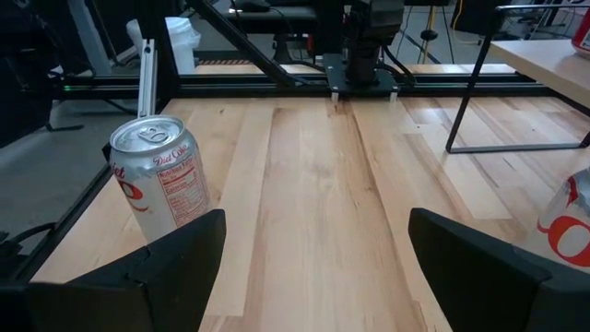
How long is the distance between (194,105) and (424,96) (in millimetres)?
423

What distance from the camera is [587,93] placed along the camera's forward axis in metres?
0.225

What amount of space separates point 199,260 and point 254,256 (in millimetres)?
206

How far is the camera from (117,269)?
0.204 ft

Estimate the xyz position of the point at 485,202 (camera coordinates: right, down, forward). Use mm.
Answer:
(216, 39, 334)

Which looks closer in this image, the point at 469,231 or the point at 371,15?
the point at 469,231

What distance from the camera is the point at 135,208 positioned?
0.237 metres

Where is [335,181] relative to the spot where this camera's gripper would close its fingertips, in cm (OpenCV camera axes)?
(4.1, -0.2, 25.8)

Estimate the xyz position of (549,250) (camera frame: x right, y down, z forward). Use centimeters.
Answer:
(17.6, 5.7, 20.3)

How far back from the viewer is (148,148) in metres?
0.211

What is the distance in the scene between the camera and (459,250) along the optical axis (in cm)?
7.9

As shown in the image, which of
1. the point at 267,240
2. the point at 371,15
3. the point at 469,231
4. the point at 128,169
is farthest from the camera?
the point at 371,15

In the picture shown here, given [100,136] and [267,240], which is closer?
[267,240]

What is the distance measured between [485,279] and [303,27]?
92.8 centimetres

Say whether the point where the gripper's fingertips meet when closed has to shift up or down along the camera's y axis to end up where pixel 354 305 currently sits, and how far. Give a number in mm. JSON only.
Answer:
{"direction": "down", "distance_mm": 94}

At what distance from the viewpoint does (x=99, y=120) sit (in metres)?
2.115

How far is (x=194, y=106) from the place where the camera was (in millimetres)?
535

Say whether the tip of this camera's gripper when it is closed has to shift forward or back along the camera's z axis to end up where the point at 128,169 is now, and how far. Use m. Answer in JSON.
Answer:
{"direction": "forward", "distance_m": 0.102}

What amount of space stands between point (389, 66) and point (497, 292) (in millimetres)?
564

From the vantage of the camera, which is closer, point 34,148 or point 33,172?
point 33,172

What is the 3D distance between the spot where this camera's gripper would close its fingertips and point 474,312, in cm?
5.2

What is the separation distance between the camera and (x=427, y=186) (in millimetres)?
356

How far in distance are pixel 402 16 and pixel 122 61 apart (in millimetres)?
2767

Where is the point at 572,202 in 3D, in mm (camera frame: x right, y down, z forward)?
(174, 22, 184)

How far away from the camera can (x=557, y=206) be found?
0.198 metres

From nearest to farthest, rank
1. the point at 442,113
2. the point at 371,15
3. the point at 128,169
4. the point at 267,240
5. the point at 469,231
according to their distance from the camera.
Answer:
the point at 469,231 < the point at 128,169 < the point at 267,240 < the point at 371,15 < the point at 442,113

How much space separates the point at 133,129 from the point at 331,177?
22.7 centimetres
